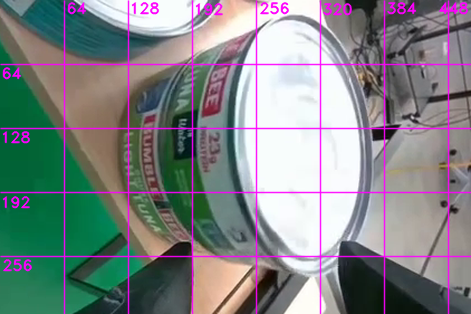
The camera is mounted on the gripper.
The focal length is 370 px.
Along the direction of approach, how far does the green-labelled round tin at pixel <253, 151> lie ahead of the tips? 5 mm.
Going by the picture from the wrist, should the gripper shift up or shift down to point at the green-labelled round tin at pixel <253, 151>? Up.
